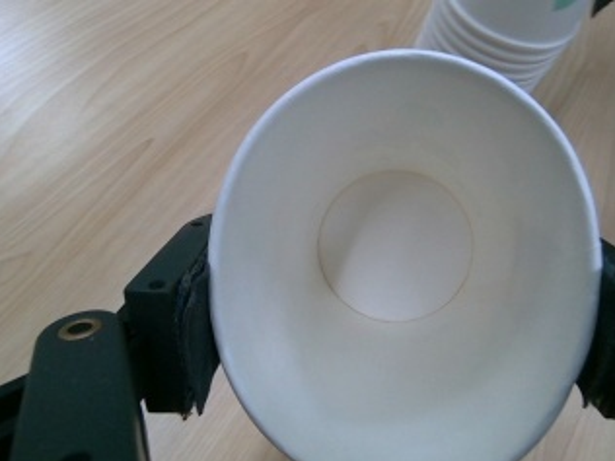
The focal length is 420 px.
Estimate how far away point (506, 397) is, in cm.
8.2
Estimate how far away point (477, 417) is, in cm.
8.2
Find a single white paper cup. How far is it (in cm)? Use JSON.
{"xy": [399, 263], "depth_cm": 12.2}
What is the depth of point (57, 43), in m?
0.28
